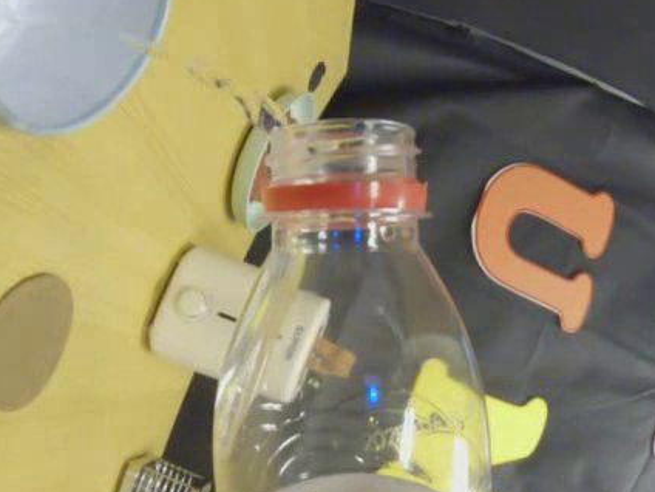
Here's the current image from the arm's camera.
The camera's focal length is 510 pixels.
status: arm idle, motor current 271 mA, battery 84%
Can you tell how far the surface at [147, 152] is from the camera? 37.1 centimetres
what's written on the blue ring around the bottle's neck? the ring around the bottle's neck is red, not blue, and no writing can be seen on it.
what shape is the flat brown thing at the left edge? round or oval
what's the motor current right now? the motor current is 271 mA.
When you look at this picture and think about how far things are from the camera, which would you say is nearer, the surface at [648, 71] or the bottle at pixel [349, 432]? the bottle at pixel [349, 432]
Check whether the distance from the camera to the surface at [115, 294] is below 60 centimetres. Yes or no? yes
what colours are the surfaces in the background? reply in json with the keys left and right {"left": "yellow", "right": "black"}
